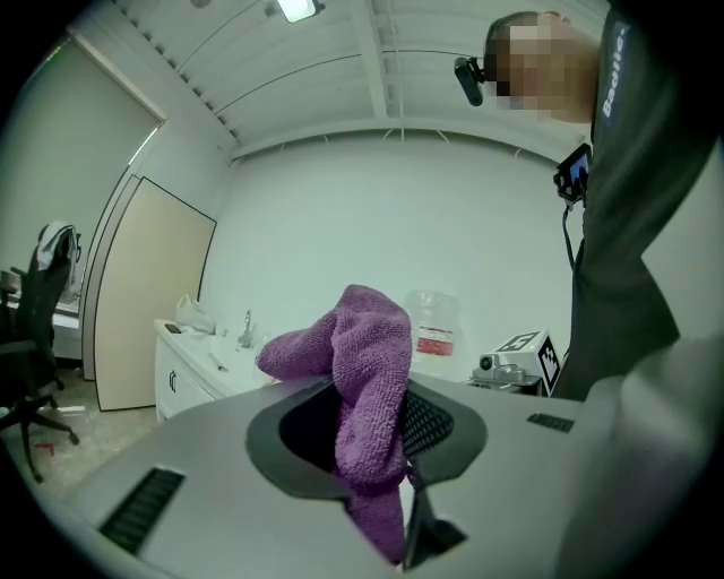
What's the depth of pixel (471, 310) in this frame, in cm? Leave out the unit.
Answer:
85.2
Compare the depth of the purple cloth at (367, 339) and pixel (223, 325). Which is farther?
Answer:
pixel (223, 325)
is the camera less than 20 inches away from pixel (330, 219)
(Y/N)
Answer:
N.
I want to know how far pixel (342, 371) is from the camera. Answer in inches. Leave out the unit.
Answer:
3.1
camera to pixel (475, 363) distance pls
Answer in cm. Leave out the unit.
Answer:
78.1
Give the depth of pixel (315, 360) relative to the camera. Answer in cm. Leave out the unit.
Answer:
9.4
